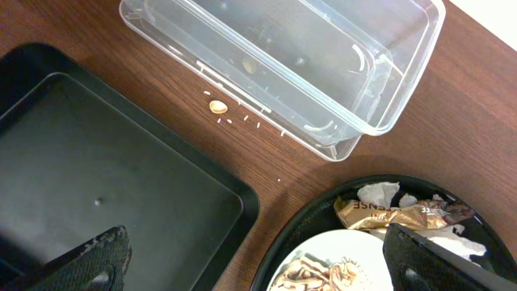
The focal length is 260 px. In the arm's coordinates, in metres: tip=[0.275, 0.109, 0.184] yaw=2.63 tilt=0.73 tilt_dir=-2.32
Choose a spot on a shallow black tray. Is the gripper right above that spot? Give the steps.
Shallow black tray: at (315, 221)
Where the gripper would land: (219, 220)
Gap right in the picture ≈ 0.107 m
Gap up in the picture ≈ 0.001 m
Picture right, in the arm's axes = (cos(yaw), sin(yaw)) = (cos(2.63), sin(2.63)) = (-0.872, 0.490)
Picture up, in the arm's axes = (-sin(yaw), cos(yaw)) = (-0.490, -0.872)
Move = gap right · picture right + gap up · picture up = 0.107 · (-0.872, 0.490) + 0.001 · (-0.490, -0.872) = (-0.094, 0.052) m
Target = tip + move = (0.275, 0.109) + (-0.094, 0.052) = (0.181, 0.161) m
Distance to move = √((-0.094)² + 0.052²) = 0.107 m
Lined up (within 0.02 m)? 0.107 ≥ 0.02, so no
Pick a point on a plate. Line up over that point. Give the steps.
Plate: at (352, 245)
Where the gripper would land: (219, 220)
Gap right in the picture ≈ 0.142 m
Gap up in the picture ≈ -0.025 m
Picture right, in the arm's axes = (cos(yaw), sin(yaw)) = (cos(2.63), sin(2.63)) = (-0.872, 0.490)
Picture up, in the arm's axes = (-sin(yaw), cos(yaw)) = (-0.490, -0.872)
Move = gap right · picture right + gap up · picture up = 0.142 · (-0.872, 0.490) + (-0.025) · (-0.490, -0.872) = (-0.112, 0.091) m
Target = tip + move = (0.275, 0.109) + (-0.112, 0.091) = (0.163, 0.200) m
Distance to move = √((-0.112)² + 0.091²) = 0.144 m
Already lined up (within 0.02 m)? 0.144 ≥ 0.02, so no
